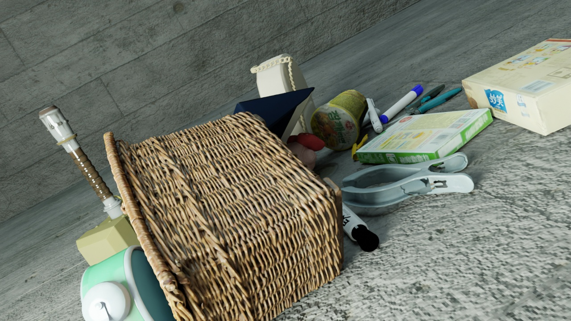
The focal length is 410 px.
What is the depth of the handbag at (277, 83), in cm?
97.9
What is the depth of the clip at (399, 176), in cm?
50.8
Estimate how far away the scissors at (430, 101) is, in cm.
78.9
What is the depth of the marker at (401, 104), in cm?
86.0
